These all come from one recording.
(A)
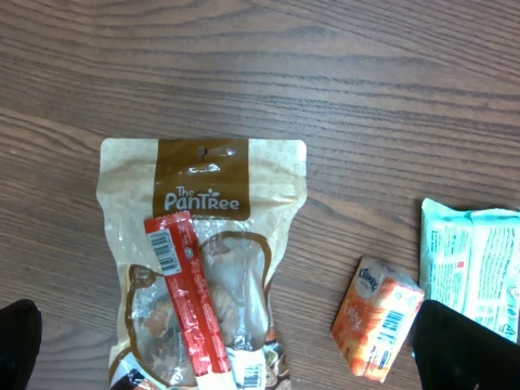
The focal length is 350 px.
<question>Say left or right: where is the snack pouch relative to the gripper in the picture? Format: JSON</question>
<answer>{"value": "right"}</answer>
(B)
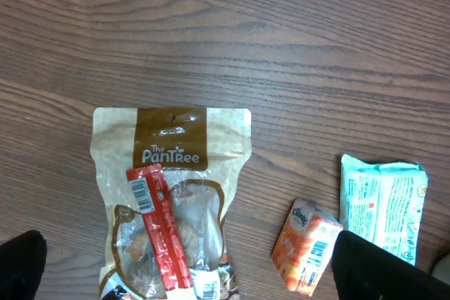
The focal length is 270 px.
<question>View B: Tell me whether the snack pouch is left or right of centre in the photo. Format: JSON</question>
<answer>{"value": "right"}</answer>
